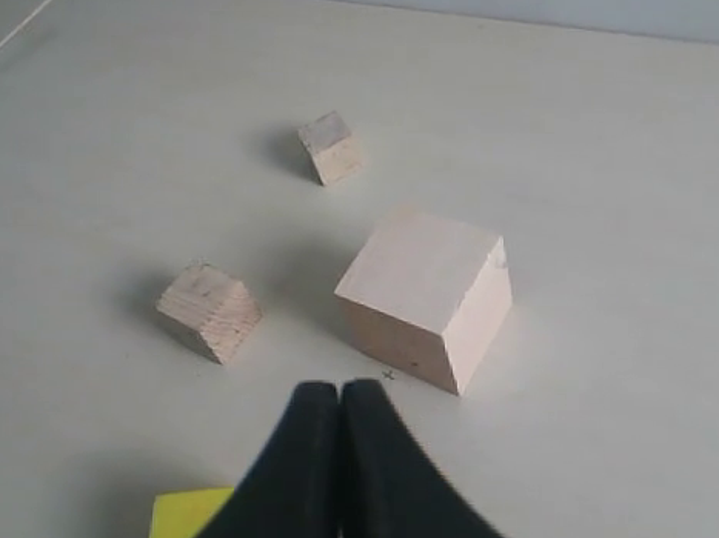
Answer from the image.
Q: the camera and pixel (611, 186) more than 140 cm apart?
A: no
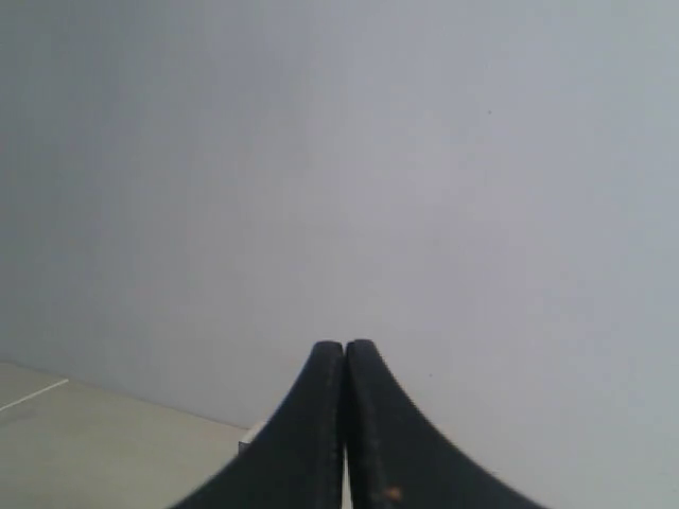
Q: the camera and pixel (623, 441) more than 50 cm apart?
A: yes
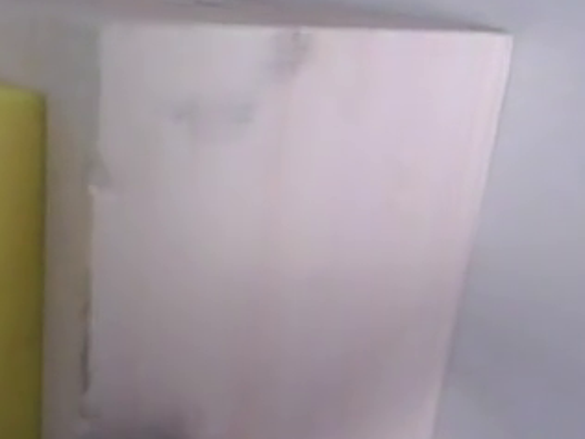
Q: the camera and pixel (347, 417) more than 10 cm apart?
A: yes
